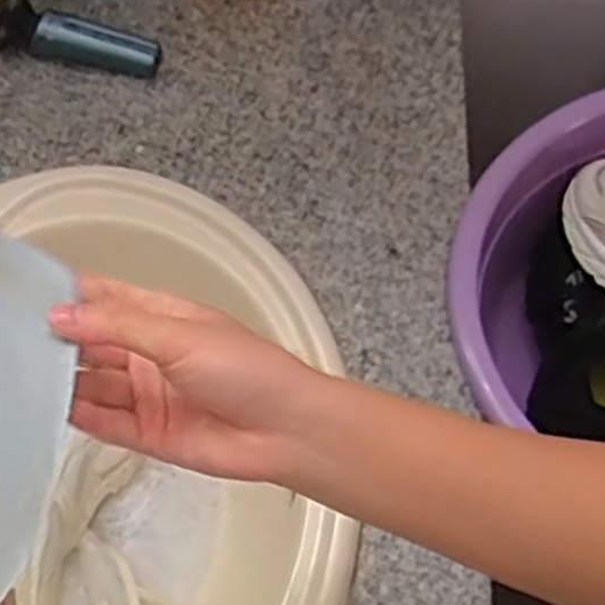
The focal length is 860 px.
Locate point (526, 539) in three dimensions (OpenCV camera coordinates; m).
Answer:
(0.098, 0.107, 0.401)

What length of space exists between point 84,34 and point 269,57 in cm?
17.7

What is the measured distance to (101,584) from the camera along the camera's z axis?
0.698m

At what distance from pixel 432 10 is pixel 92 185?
1.231ft

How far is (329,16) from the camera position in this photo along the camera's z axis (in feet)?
2.884

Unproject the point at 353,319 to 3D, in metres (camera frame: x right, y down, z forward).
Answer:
(0.039, 0.015, 0.729)

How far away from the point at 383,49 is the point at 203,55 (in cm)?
17.2

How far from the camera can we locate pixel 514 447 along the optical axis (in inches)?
16.00

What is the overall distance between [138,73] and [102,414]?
1.713 ft

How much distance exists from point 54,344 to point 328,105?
0.527 meters

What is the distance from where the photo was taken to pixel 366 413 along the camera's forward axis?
1.244 feet

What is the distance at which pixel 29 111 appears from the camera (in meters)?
0.804

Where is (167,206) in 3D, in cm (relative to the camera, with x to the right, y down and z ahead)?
(-12.0, -8.3, 75.0)

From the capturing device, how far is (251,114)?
817 millimetres

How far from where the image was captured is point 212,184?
0.781 m

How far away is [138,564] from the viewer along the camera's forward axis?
28.69 inches

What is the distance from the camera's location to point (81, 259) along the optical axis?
74.4 centimetres

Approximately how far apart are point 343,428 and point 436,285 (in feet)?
1.272
